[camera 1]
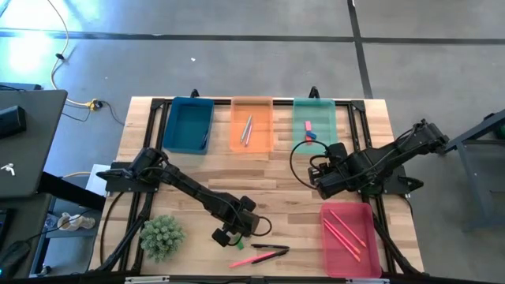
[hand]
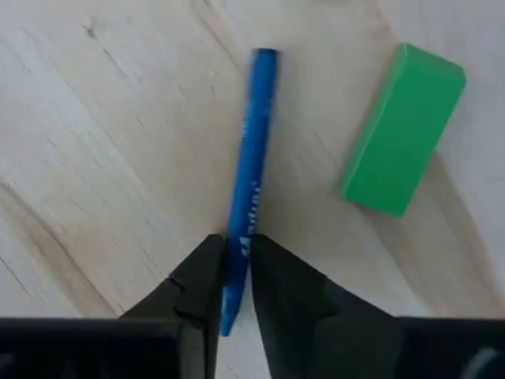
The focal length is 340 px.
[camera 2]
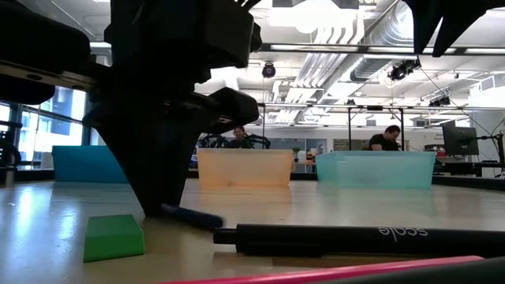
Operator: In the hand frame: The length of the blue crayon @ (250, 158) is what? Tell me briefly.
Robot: I'd guess 8.4 centimetres.
